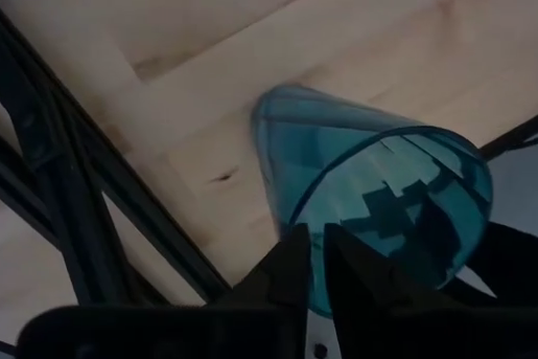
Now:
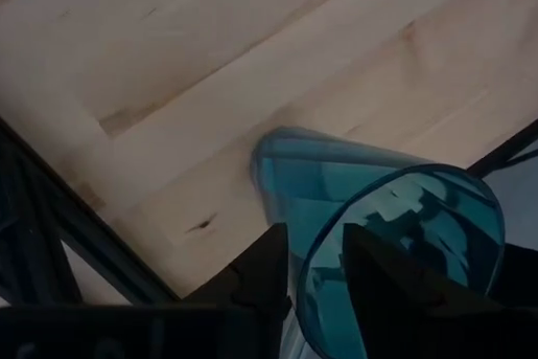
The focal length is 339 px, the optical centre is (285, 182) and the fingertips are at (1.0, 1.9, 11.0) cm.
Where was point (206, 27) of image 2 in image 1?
out of view
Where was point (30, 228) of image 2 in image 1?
[71, 165]
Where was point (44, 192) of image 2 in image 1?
[78, 130]
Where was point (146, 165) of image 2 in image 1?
[175, 114]
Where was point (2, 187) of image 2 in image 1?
[44, 120]
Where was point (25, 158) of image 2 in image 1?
[61, 96]
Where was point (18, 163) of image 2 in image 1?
[55, 100]
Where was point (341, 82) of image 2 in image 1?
[368, 48]
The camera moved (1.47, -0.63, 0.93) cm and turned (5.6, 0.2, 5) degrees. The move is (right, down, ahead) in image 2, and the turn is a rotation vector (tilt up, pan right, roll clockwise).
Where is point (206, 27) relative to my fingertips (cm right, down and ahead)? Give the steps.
In image 1: out of view, so can't triangulate
Estimated depth ≈ 22.7 cm
Right of the camera = (x - centre x) × depth / focal length = (206 - 285) × 22.7 / 339 = -5.3 cm
Down from the camera = (y - centre y) × depth / focal length = (27 - 182) × 22.7 / 339 = -10.4 cm
Offset = (right, down, depth) - fingertips = (-5.3, -10.4, 22.7) - (1.0, 1.9, 11.0) = (-6.3, -12.3, 11.7) cm
Between the fingers? no
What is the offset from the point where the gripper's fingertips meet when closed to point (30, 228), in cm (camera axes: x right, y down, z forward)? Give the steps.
In image 1: (71, 165)
Lens distortion: small
Without the rotation = (71, 165) rotated by (-5.6, -0.2, -5) degrees = (70, 217)
Disparity in x = 70 - 30 = 40 px
Pixels from centre = 70 - 285 = -215 px
Depth = (focal length × move right - pixels from centre × move ahead) / disparity = (339 × 1.47 - (-215) × 0.93) / 40 = (498.33 - (-199.95)) / 40 = 698.28 / 40 = 17.5 cm
Right of the camera = (x - centre x) × depth / focal length = (30 - 285) × 17.5 / 339 = -13.2 cm
Down from the camera = (y - centre y) × depth / focal length = (228 - 182) × 17.5 / 339 = 2.4 cm
Offset = (right, down, depth) - fingertips = (-13.2, 2.4, 17.5) - (1.0, 1.9, 11.0) = (-14.2, 0.5, 6.5) cm
Between the fingers? no
